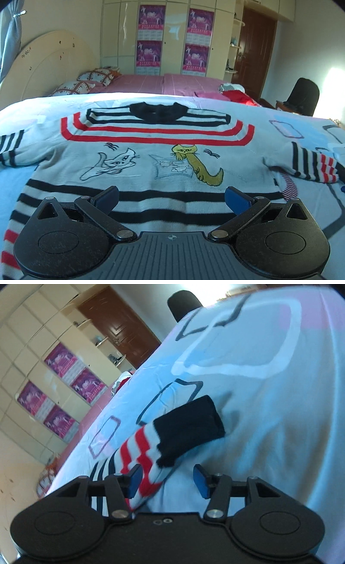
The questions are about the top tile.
depth check: the bed seen at (54, 101) beyond the sweater seen at (151, 155)? Return a boolean. Answer: True
i need the depth for the spot at (78, 68) Answer: Roughly 57.8 in.
How much distance separates the camera from the spot at (261, 39)? Answer: Roughly 95.3 in.
In terms of distance from the camera, by what margin does the spot at (120, 42) exceed the spot at (229, 163)? Answer: Roughly 69.0 in.
